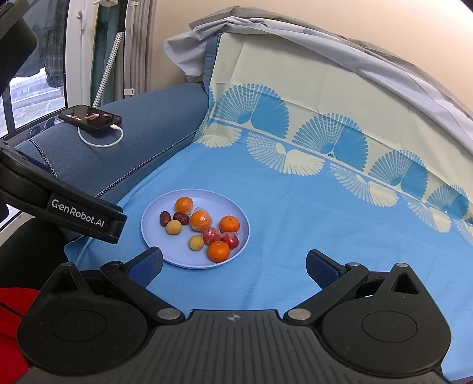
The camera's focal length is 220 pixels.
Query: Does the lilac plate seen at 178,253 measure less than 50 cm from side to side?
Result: Yes
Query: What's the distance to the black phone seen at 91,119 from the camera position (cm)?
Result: 35.8 cm
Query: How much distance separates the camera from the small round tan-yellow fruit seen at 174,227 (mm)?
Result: 383 mm
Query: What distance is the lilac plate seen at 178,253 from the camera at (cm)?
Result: 36.0 cm
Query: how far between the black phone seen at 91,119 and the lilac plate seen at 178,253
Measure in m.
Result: 0.321 m
